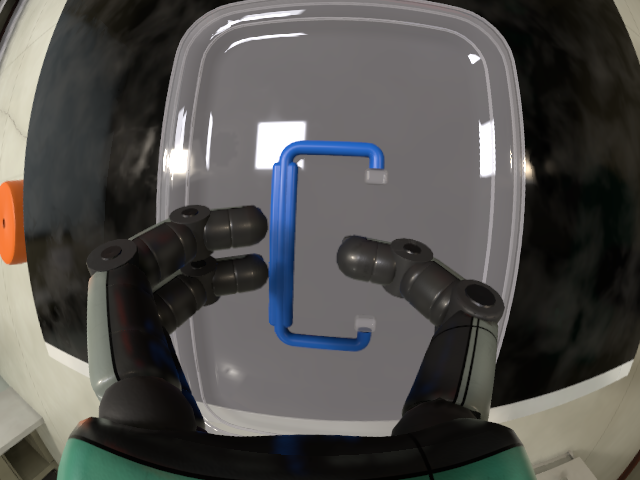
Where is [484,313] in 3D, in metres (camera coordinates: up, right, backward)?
(-0.023, 0.051, -0.073)

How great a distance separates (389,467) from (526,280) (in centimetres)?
17.8

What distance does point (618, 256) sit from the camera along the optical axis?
0.441 ft

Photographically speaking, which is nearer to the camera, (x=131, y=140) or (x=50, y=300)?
(x=131, y=140)

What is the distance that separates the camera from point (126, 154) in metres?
0.16

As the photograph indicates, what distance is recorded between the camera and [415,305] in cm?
9.6

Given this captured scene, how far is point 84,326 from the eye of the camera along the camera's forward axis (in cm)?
19.0

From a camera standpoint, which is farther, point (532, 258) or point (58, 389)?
point (58, 389)

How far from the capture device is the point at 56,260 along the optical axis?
18.6 centimetres

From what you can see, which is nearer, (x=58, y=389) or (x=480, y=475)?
(x=480, y=475)

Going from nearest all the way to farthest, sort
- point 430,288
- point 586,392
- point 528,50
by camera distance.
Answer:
point 430,288 < point 528,50 < point 586,392

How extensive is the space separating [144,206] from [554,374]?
1.149 feet

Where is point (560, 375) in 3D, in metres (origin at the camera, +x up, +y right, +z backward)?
(-0.117, 0.207, -0.151)

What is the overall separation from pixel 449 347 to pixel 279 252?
10.0 cm

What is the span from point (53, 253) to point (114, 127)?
15.0 centimetres

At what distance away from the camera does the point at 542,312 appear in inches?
5.82

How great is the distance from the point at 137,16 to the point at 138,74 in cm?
7.5

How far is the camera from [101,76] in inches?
6.27

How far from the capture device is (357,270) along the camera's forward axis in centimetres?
10.5

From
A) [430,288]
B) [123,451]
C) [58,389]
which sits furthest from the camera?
[58,389]

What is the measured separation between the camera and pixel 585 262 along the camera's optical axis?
0.459ft

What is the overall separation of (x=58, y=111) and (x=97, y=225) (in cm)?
14.9

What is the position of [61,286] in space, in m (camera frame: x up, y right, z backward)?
(-0.047, -0.262, -0.188)
